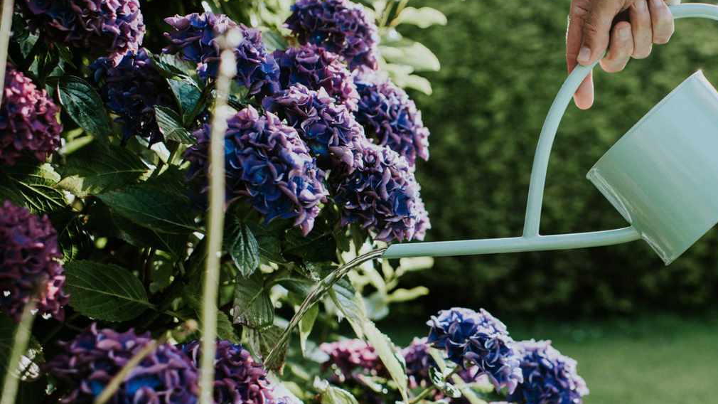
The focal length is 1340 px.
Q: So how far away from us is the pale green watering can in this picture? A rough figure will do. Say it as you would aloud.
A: one thousand one hundred eleven millimetres
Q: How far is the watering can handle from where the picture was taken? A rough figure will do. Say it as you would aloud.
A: one thousand one hundred fifty millimetres
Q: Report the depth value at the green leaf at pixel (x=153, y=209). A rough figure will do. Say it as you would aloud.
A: one thousand fifty-six millimetres
